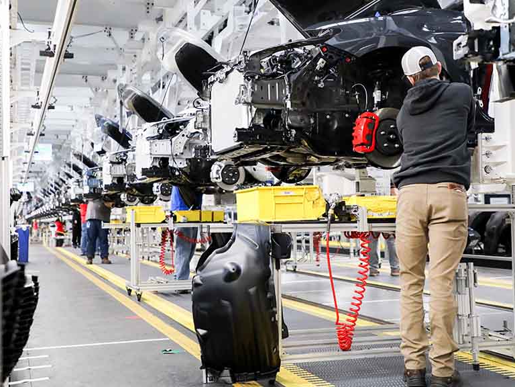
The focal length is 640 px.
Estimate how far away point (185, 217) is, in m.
7.434
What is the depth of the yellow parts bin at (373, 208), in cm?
375.4
